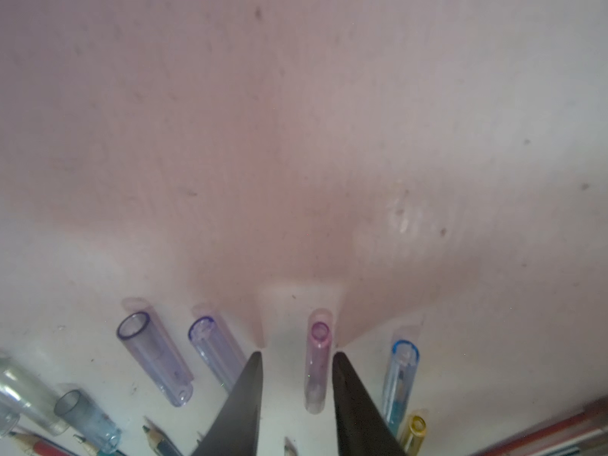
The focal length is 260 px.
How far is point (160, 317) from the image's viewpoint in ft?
0.30

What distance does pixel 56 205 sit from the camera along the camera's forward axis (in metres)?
0.07

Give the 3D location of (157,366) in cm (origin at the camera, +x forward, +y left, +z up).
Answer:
(9.6, 5.6, -4.9)

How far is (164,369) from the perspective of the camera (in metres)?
0.10

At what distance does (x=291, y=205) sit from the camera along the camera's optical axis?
69 millimetres

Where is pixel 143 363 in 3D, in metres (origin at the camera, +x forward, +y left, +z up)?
(0.092, 0.059, -0.046)

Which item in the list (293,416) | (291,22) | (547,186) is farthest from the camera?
(293,416)

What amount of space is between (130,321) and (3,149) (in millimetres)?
59

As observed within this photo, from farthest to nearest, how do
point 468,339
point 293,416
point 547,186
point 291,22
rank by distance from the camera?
point 293,416
point 468,339
point 547,186
point 291,22

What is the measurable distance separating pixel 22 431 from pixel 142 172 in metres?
0.18

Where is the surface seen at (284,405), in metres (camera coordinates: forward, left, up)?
(0.127, 0.010, -0.082)

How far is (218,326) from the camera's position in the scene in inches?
3.73

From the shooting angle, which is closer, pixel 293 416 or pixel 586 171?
pixel 586 171

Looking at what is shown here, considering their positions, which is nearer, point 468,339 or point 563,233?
point 563,233

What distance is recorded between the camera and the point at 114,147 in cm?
5.9

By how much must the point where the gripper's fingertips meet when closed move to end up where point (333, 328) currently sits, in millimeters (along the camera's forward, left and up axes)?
(1, -14, 14)

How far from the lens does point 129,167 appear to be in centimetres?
6.2

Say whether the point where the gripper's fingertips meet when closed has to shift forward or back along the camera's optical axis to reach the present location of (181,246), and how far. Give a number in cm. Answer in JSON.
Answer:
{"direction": "back", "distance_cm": 2.1}

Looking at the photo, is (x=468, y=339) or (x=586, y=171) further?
(x=468, y=339)

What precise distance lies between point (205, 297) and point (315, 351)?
0.149ft

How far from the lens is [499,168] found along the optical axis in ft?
0.21

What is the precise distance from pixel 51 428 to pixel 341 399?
144 mm

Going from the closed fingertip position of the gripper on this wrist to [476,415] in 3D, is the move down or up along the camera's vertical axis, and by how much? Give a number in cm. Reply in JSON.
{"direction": "down", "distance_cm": 4.3}

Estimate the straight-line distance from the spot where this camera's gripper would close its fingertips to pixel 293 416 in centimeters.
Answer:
5.8

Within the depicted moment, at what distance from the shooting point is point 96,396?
0.393 feet

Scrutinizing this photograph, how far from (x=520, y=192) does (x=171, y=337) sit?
0.399 ft

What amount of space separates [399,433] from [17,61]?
20.1 centimetres
